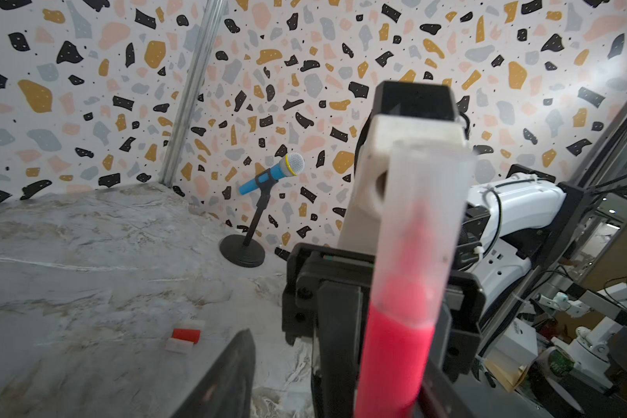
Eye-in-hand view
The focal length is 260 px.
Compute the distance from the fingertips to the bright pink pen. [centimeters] About 4.0 cm.
